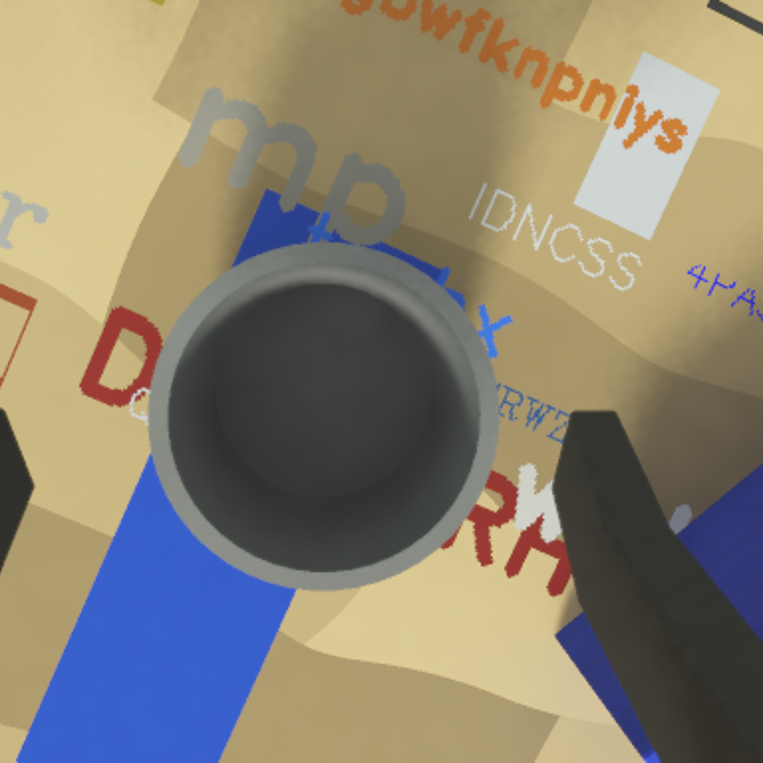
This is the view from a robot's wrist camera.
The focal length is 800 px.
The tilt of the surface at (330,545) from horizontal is 88°.
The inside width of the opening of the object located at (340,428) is 2.3 in.
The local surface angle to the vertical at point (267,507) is 3°.
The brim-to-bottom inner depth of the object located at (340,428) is 2.1 in.
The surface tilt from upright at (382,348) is 90°.
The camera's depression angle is 83°.
